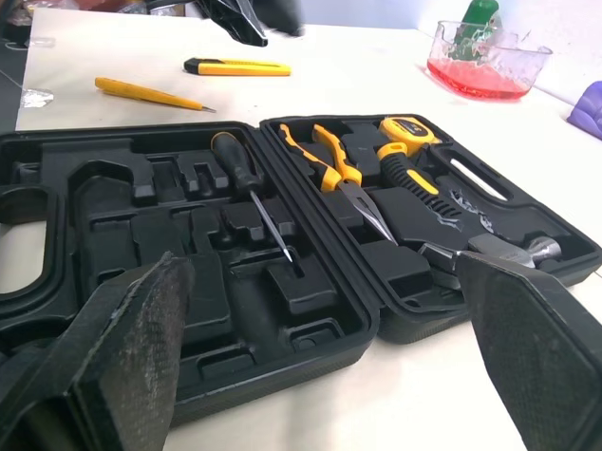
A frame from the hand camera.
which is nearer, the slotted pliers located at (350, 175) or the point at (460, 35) The slotted pliers located at (350, 175).
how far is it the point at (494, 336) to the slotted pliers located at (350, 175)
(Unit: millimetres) 222 millimetres.
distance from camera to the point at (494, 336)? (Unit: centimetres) 8.1 centimetres.
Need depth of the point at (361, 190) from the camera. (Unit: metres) 0.284 metres.
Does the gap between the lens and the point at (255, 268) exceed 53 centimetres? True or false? False.
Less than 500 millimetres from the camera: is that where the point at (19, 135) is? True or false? True.
